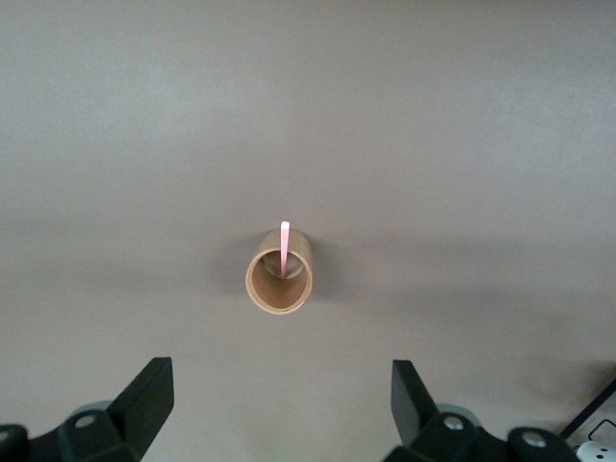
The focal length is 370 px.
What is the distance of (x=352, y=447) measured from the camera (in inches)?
25.19

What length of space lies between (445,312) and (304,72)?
0.41 meters

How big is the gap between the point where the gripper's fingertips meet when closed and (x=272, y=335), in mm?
447

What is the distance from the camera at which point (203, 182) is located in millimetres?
544

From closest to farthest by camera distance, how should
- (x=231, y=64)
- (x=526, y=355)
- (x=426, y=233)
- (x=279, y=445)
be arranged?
(x=231, y=64), (x=426, y=233), (x=526, y=355), (x=279, y=445)

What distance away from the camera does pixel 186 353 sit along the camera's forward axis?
0.61m

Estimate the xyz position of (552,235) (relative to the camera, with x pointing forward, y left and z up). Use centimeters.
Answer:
(55.0, -36.1, -0.4)

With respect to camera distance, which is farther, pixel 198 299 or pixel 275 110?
pixel 198 299

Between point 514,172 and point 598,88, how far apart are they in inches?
6.00

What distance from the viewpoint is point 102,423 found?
102mm

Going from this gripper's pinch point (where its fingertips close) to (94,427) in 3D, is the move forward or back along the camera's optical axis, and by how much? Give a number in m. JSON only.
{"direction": "back", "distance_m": 0.064}

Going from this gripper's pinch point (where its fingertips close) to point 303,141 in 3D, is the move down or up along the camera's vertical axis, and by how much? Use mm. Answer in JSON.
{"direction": "up", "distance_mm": 189}

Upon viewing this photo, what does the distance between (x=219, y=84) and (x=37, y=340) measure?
510mm

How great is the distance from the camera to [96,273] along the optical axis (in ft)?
1.90

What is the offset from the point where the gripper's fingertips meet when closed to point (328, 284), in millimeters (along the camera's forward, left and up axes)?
(411, -39, -20)

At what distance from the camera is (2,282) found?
585mm

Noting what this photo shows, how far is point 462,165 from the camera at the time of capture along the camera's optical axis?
1.741 feet

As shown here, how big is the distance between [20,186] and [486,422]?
2.723 feet

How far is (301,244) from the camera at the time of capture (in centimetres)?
49.1

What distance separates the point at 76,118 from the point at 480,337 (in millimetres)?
692

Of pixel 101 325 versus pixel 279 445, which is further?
pixel 279 445

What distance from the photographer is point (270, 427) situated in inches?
24.97

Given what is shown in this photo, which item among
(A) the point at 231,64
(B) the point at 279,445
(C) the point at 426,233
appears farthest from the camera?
(B) the point at 279,445

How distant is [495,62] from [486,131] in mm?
91

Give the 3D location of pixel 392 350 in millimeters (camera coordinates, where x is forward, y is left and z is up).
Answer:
(597, -131, -190)

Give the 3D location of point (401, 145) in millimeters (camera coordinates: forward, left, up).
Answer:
(527, -129, 123)

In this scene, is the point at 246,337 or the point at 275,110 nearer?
the point at 275,110
